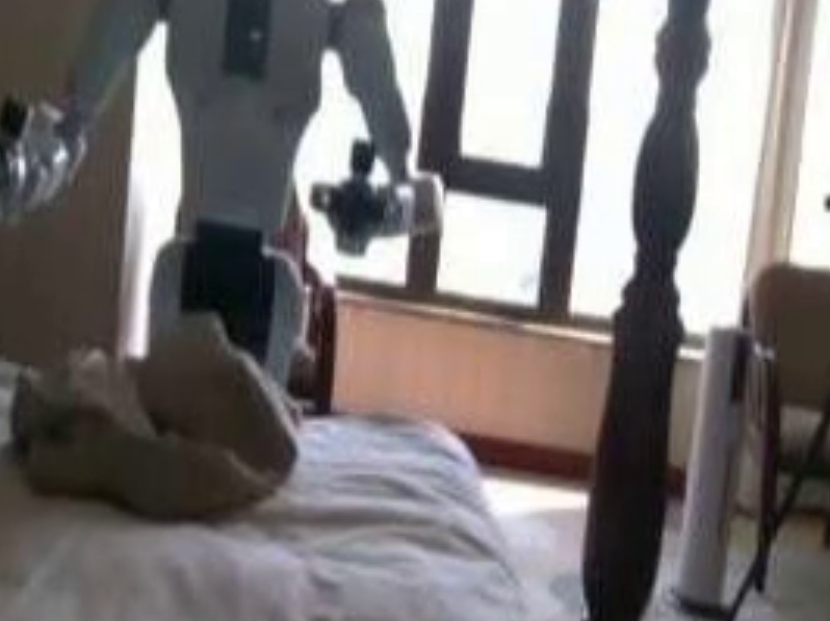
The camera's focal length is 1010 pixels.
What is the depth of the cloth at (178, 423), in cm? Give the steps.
Physical span ≈ 30.2 cm
Endpoints: (26, 473), (279, 391)
Apparent span = √((279 − 26)² + (473 − 391)²) = 266 px
Distance = focal length × physical span ÷ apparent span = 1010 × 30.2 ÷ 266 = 114.7 cm
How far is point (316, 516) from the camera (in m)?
1.153
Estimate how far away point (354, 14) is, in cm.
187.5
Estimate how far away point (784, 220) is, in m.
4.355
